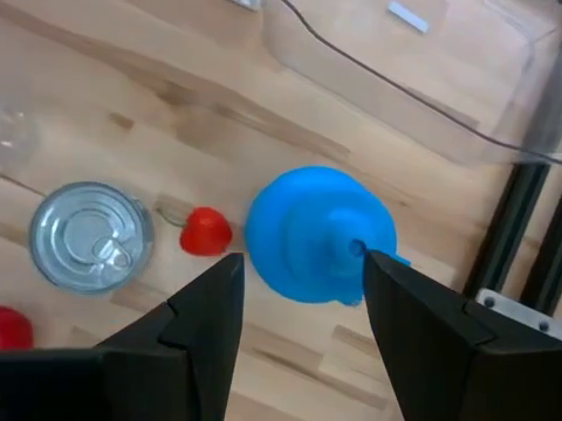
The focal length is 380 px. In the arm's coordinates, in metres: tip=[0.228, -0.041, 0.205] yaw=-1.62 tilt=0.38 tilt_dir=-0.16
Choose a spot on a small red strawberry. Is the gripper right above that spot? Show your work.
Small red strawberry: pixel (205, 239)
Where the gripper would land: (276, 235)
Error right in the picture ≈ -0.056 m
Error up in the picture ≈ -0.002 m
Picture right, in the arm's axes = (cos(yaw), sin(yaw)) = (cos(-1.62), sin(-1.62)) = (-0.049, -0.999)
Picture up, in the arm's axes = (-sin(yaw), cos(yaw)) = (0.999, -0.049)
Move = error right × picture right + error up × picture up = -0.056 × (-0.049, -0.999) + (-0.002) × (0.999, -0.049) = (0.001, 0.056) m
New position = tip + move = (0.228, -0.041) + (0.001, 0.056) = (0.229, 0.015) m
Distance to move = √(0.001² + 0.056²) = 0.056 m
Lined up (within 0.02 m)? 0.056 ≥ 0.02, so no
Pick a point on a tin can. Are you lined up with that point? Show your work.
Tin can: pixel (91, 223)
Where the gripper would land: (276, 235)
Error right in the picture ≈ -0.140 m
Error up in the picture ≈ 0.010 m
Picture right, in the arm's axes = (cos(yaw), sin(yaw)) = (cos(-1.62), sin(-1.62)) = (-0.049, -0.999)
Picture up, in the arm's axes = (-sin(yaw), cos(yaw)) = (0.999, -0.049)
Move = error right × picture right + error up × picture up = -0.140 × (-0.049, -0.999) + 0.010 × (0.999, -0.049) = (0.017, 0.139) m
New position = tip + move = (0.228, -0.041) + (0.017, 0.139) = (0.245, 0.098) m
Distance to move = √(0.017² + 0.139²) = 0.140 m
Lined up (within 0.02 m)? 0.140 ≥ 0.02, so no
